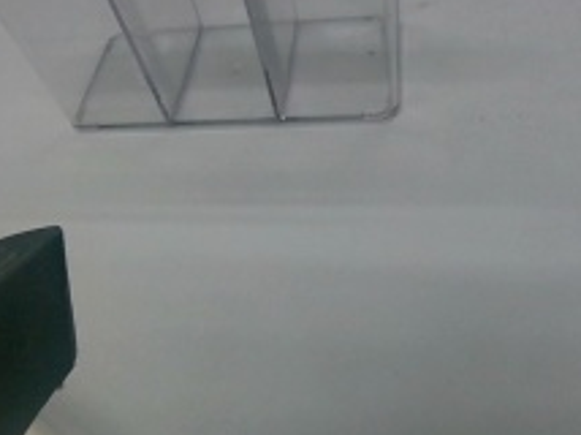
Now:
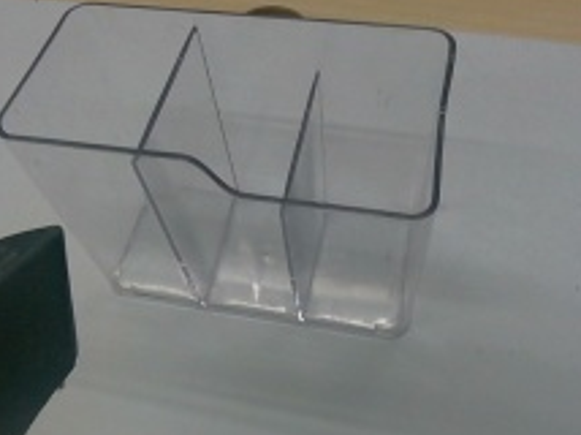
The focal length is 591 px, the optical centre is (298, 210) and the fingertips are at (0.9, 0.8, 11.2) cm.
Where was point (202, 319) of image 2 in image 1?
[175, 140]
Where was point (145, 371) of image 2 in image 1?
[118, 195]
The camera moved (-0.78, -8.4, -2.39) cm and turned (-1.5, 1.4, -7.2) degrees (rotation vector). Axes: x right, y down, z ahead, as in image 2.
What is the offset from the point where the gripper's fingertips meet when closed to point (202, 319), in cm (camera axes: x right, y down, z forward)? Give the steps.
Same point in image 1: (175, 140)
Lens distortion: small
With the camera's turn undone = (175, 140) rotated by (1.5, -1.4, 7.2) degrees = (170, 108)
Parallax in y = 108 - 319 = -211 px
Pixels from centre = 108 - 210 = -102 px
Depth = (focal length · move down - pixels from centre · move ahead) / parallax = (591 · (-8.4) - (-102) · (-2.39)) / (-211) = (-4964.4 - 243.78) / (-211) = -5208.18 / (-211) = 24.7 cm
Right of the camera = (x - centre x) · depth / focal length = (202 - 298) · 24.7 / 591 = -4.0 cm
Down from the camera = (y - centre y) · depth / focal length = (319 - 210) · 24.7 / 591 = 4.6 cm
Offset = (right, down, depth) - fingertips = (-4.0, 4.6, 24.7) - (0.9, 0.8, 11.2) = (-4.9, 3.8, 13.5) cm
Between the fingers? no
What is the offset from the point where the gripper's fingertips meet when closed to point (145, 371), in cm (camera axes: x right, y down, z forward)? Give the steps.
Same point in image 1: (118, 195)
Lens distortion: small
With the camera's turn undone = (118, 195) rotated by (1.5, -1.4, 7.2) degrees = (106, 156)
Parallax in y = 156 - 371 = -215 px
Pixels from centre = 156 - 210 = -54 px
Depth = (focal length · move down - pixels from centre · move ahead) / parallax = (591 · (-8.4) - (-54) · (-2.39)) / (-215) = (-4964.4 - 129.06) / (-215) = -5093.46 / (-215) = 23.7 cm
Right of the camera = (x - centre x) · depth / focal length = (145 - 298) · 23.7 / 591 = -6.1 cm
Down from the camera = (y - centre y) · depth / focal length = (371 - 210) · 23.7 / 591 = 6.5 cm
Offset = (right, down, depth) - fingertips = (-6.1, 6.5, 23.7) - (0.9, 0.8, 11.2) = (-7.0, 5.7, 12.5) cm
Between the fingers? no
